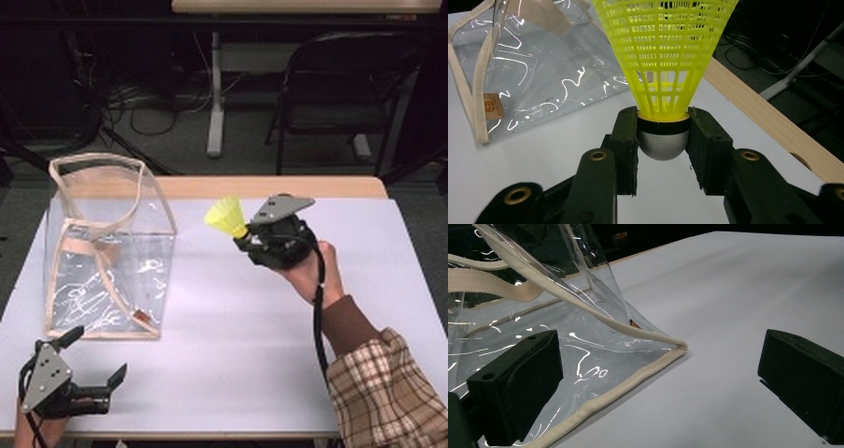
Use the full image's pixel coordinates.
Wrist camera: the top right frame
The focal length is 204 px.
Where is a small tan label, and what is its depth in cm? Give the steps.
Location: (491, 106)
Opposite edges: (493, 93), (493, 119)
Size in the image = 119 - 93 = 26 px
Real size: about 3.0 cm
Depth = focal length * real size / size in the image = 204 * 3.0 / 26 = 23.5 cm
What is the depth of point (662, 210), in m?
0.227
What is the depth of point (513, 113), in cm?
26.8
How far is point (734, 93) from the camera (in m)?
0.398
